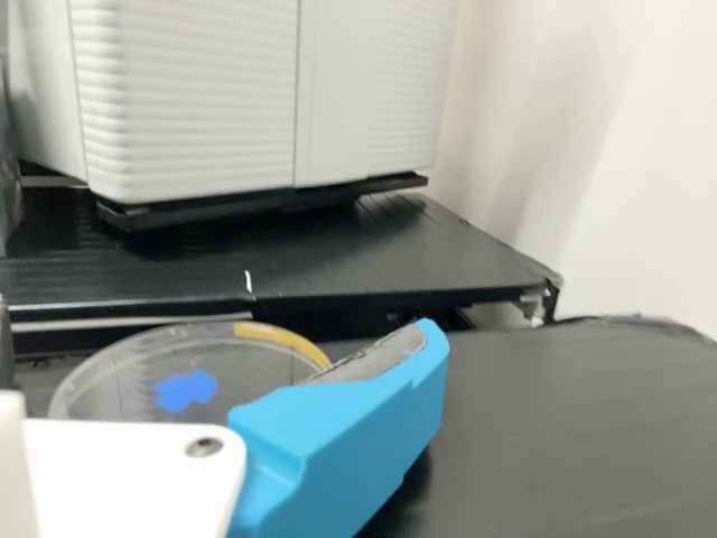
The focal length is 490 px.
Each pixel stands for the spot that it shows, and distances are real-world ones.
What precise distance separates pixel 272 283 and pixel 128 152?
0.353 feet

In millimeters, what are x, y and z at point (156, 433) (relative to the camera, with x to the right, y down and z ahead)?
(-29, 23, 69)

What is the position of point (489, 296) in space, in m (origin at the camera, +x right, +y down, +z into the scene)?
(0.078, 0.017, 0.304)

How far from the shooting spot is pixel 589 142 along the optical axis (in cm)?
35.4

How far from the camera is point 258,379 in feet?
0.590

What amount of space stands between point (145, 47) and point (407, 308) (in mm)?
204

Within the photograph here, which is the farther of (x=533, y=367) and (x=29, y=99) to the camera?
(x=29, y=99)

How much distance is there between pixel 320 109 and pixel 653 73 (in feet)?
0.712

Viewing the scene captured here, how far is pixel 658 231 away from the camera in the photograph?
310 mm

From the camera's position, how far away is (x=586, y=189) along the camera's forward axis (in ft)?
1.179

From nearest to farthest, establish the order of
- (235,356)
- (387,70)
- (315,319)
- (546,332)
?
(235,356)
(546,332)
(315,319)
(387,70)

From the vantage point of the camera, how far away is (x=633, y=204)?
32.4 cm

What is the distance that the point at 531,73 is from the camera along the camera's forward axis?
404 mm

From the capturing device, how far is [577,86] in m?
0.362

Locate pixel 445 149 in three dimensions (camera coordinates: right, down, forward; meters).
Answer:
(0.090, -0.130, 0.533)

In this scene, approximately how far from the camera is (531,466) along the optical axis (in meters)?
0.149

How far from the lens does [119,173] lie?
0.278 meters

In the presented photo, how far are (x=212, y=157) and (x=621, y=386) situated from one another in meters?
0.256

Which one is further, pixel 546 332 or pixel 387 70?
pixel 387 70

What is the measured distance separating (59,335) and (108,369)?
97 millimetres

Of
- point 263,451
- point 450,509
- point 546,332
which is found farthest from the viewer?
point 546,332

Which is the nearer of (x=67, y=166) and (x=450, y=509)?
(x=450, y=509)

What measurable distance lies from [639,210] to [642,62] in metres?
0.093
